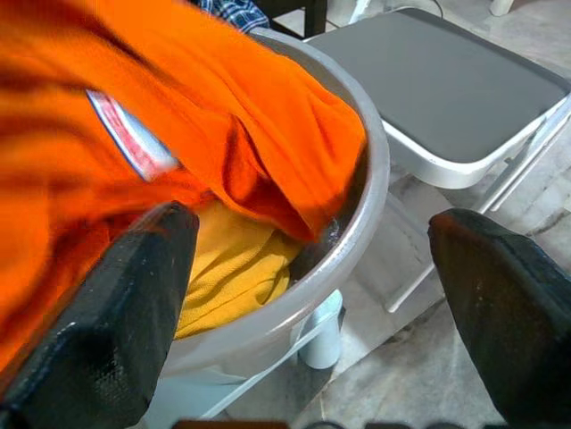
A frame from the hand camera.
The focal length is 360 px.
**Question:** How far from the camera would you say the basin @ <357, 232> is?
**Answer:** ~22.1 cm

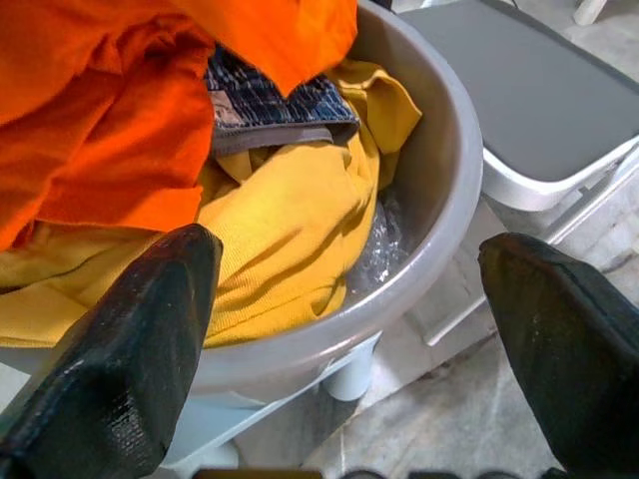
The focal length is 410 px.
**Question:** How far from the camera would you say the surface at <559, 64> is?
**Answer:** ~63.1 cm

